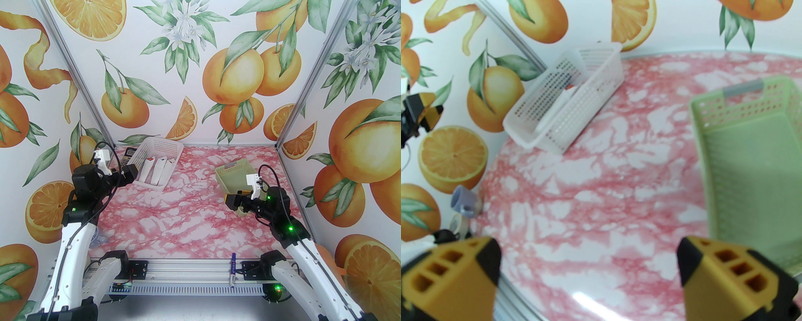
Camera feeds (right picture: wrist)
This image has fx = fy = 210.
Q1. Straight-line distance, the small bluish cup at x=465, y=201 to the green basket at x=745, y=110 in centimetres?
A1. 73.8 cm.

Q2. how far apart the spot at pixel x=588, y=206 and the spot at pixel x=486, y=56
I need it in centimetres.
A2. 72.1 cm.

Q3. Depth to the small bluish cup at x=465, y=201, please. I need it in centimetres.
A3. 54.7 cm.

Q4. Estimate the depth separation of the spot at pixel x=515, y=183 relative to the green basket at x=745, y=110. I need it in centimetres.
A4. 30.2 cm.

